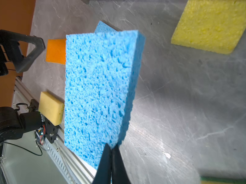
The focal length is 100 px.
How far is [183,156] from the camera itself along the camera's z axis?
18.9 cm

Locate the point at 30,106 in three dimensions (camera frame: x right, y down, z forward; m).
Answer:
(-0.387, 0.058, 0.392)

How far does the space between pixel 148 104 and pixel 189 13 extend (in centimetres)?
14.9

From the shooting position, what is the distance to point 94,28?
0.26 m

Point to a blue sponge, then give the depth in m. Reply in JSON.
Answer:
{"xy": [99, 89], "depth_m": 0.084}

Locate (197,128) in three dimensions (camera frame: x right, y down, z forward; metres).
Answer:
(0.116, 0.054, 0.180)

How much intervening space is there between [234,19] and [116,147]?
0.675 feet

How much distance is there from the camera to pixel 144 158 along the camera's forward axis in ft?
0.70

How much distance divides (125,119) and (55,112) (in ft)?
1.03

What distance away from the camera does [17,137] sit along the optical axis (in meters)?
0.28

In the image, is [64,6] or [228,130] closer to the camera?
[228,130]

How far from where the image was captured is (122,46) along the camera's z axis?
0.07 m

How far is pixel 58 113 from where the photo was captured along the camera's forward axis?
1.006 ft

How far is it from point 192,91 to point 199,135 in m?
0.07

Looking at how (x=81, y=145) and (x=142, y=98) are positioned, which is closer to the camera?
(x=81, y=145)

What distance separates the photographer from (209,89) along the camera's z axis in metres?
0.17

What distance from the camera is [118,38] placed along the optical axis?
0.07m

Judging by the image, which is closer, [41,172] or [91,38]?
[91,38]
